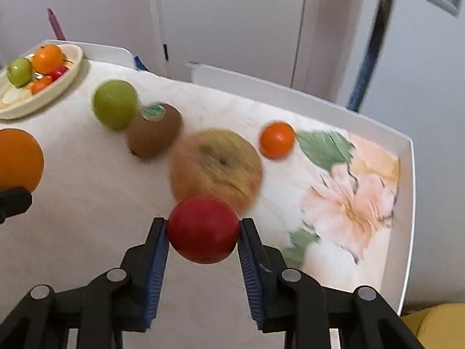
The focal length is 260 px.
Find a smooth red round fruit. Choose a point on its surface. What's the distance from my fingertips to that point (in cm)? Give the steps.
Where the fingertips would meet: at (203, 232), depth ≈ 12.9 cm
Smooth red round fruit: at (203, 230), depth ≈ 10.7 cm
Forward = object depth - fingertip depth = 10.7 - 12.9 = -2.2 cm
Right of the fingertips ≈ 0.0 cm
Down from the fingertips ≈ -0.7 cm
Distance = sqrt(forward^2 + right^2 + down^2) = sqrt((-2.2)^2 + 0.0^2 + (-0.7)^2) = 2.3 cm
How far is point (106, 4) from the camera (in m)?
0.974
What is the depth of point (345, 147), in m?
0.239
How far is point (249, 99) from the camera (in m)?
0.292
